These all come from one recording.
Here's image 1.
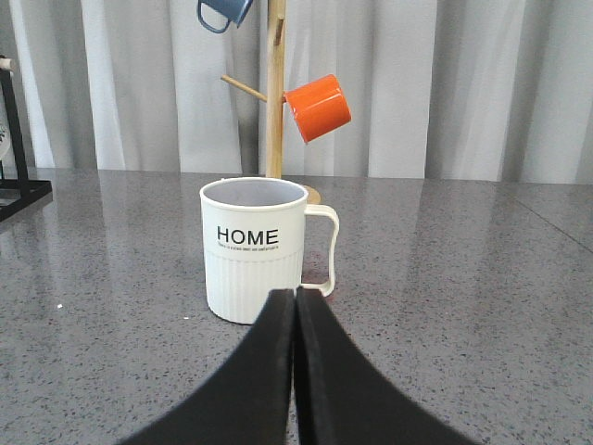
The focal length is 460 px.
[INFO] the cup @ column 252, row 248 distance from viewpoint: 32.4 cm
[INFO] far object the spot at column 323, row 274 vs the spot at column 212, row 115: the spot at column 212, row 115
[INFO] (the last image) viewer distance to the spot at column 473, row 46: 69.1 cm
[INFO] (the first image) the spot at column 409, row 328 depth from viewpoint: 35.3 cm
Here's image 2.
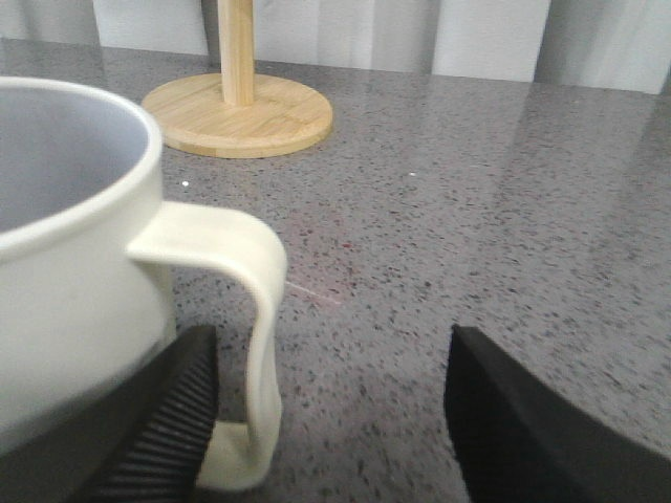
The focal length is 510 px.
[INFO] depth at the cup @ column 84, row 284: 8.8 cm
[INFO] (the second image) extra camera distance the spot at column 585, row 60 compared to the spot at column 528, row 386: 38.8 cm
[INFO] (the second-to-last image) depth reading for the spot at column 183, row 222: 55.0 cm
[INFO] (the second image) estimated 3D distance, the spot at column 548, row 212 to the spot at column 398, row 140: 11.3 cm
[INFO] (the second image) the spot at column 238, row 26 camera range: 32.9 cm
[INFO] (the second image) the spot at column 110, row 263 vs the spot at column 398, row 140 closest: the spot at column 110, row 263
